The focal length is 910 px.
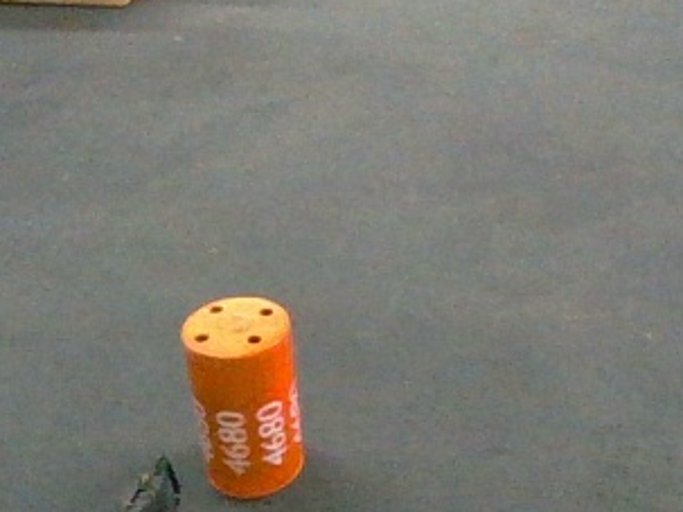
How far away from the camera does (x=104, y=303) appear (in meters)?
0.57

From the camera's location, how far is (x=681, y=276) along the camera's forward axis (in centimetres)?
58.0

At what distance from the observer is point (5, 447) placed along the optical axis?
44.9 centimetres

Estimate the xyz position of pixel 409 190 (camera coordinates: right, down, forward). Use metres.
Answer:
(0.053, -0.050, 0.709)

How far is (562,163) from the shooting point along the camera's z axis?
754 millimetres

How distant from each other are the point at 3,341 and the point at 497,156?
420mm

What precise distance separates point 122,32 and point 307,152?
448 mm

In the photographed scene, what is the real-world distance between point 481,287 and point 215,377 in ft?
0.79

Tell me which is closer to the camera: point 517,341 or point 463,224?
point 517,341

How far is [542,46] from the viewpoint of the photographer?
41.50 inches

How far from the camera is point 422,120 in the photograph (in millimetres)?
847

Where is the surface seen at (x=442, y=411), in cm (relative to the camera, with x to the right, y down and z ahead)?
(5.2, 8.0, 46.0)

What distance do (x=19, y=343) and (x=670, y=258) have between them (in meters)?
0.41

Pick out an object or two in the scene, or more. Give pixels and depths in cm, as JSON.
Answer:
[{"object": "orange cap", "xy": [244, 398], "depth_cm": 37.9}]

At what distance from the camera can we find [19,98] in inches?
36.08

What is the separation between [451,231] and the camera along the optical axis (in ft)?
2.11

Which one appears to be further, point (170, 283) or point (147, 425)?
point (170, 283)

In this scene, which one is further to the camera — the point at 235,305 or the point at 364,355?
the point at 364,355
